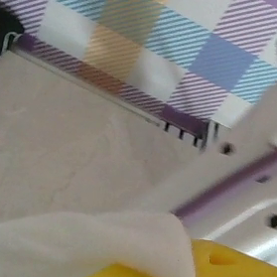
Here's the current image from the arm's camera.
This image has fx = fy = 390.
range to the spot at (35, 45): 28.2 inches
range to the spot at (61, 54): 28.4 inches
range to the spot at (33, 158): 21.4 inches
range to the spot at (227, 26): 23.8 inches
